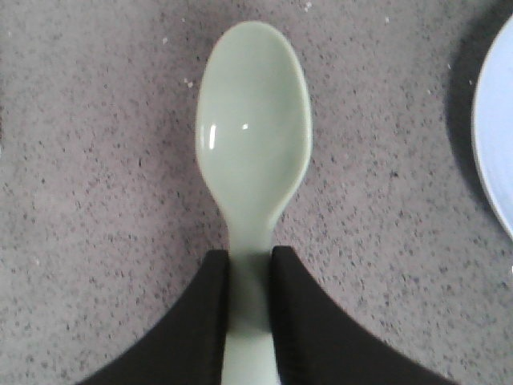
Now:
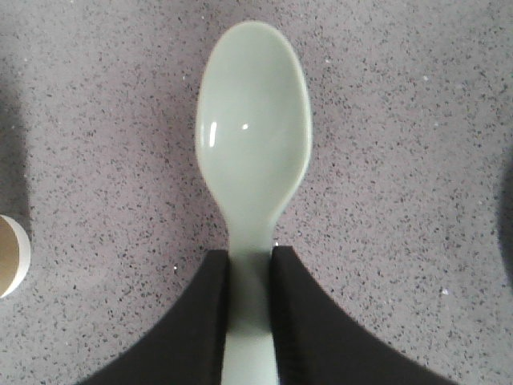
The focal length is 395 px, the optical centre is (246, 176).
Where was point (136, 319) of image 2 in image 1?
[102, 207]
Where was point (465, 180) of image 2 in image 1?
[415, 70]
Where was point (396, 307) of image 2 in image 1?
[349, 189]
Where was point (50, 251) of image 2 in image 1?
[18, 147]
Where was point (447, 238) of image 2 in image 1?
[398, 125]
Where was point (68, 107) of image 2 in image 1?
[34, 13]
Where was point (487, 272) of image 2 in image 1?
[437, 154]
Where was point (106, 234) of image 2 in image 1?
[71, 130]
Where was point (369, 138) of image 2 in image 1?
[324, 34]
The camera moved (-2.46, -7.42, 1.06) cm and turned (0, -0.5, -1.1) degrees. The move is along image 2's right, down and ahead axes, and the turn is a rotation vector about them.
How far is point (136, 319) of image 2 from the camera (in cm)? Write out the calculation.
In image 1: (102, 207)
Lens distortion: small
Corrected for the turn = (102, 207) rotated by (0, 0.5, 1.1) degrees = (105, 204)
Shift in y = 204 - 319 = -115 px
Pixels from centre = 204 - 176 = 28 px
Depth = (focal length · move down - pixels from centre · move ahead) / shift = (395 · (-7.42) - 28 · 1.06) / (-115) = (-2930.9 - 29.68) / (-115) = -2960.58 / (-115) = 25.7 cm
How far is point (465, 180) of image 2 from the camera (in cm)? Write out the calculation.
In image 1: (415, 70)
Lens distortion: small
Corrected for the turn = (415, 70) rotated by (0, 0.5, 1.1) degrees = (421, 73)
Shift in y = 73 - 180 = -107 px
Pixels from centre = 73 - 176 = -103 px
Depth = (focal length · move down - pixels from centre · move ahead) / shift = (395 · (-7.42) - (-103) · 1.06) / (-107) = (-2930.9 - (-109.18)) / (-107) = -2821.72 / (-107) = 26.4 cm
